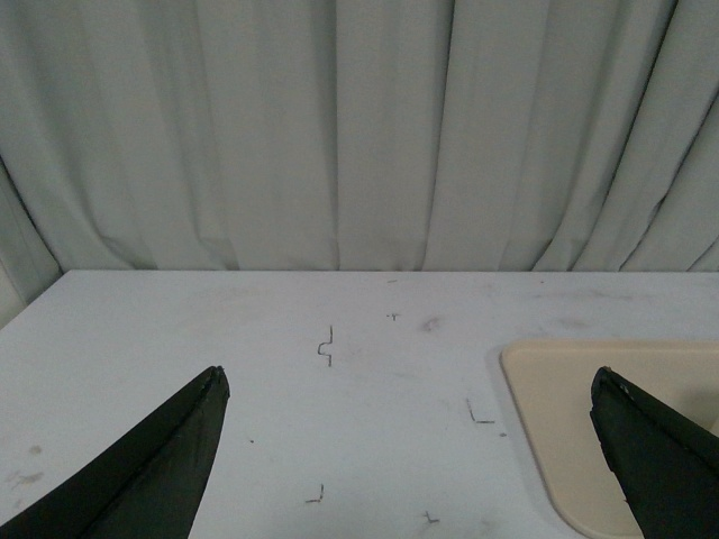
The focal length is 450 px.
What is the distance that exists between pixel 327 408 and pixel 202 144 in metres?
0.33

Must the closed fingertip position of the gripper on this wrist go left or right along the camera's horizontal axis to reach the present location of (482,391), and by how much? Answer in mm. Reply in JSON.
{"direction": "right", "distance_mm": 114}

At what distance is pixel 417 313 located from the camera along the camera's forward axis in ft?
1.84

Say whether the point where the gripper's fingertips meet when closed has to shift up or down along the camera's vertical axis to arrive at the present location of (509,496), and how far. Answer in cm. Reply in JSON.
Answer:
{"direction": "down", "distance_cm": 15.2}

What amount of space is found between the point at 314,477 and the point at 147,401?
19.0 cm

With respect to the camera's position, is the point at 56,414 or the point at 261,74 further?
the point at 261,74

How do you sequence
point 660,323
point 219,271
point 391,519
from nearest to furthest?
point 391,519
point 660,323
point 219,271

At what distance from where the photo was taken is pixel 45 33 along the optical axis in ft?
1.50

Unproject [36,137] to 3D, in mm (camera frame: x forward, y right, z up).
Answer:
(508, -369, 158)

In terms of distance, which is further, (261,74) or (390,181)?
(390,181)

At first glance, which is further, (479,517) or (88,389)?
(88,389)

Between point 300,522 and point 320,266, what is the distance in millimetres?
364

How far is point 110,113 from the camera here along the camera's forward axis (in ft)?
1.61

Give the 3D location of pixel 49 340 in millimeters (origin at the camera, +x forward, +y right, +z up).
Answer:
(516, -359, -75)

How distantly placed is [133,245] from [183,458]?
0.61 meters

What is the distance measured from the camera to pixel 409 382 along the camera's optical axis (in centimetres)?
45.8

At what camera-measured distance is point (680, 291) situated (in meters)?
0.61

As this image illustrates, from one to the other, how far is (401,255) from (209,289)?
0.877 feet

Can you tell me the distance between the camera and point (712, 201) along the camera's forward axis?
1.876 ft

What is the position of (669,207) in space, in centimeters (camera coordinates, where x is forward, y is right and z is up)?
(57.8, 40.3, 9.0)

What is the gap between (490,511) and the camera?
1.108ft

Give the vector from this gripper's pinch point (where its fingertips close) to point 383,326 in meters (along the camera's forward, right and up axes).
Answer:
(0.438, 0.021, -0.039)

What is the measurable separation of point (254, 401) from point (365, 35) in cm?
38.1

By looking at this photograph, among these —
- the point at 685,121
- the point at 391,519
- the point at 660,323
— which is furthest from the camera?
the point at 660,323

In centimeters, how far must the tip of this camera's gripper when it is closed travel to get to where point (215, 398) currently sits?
4.0

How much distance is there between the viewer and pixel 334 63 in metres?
0.48

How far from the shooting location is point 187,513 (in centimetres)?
8.4
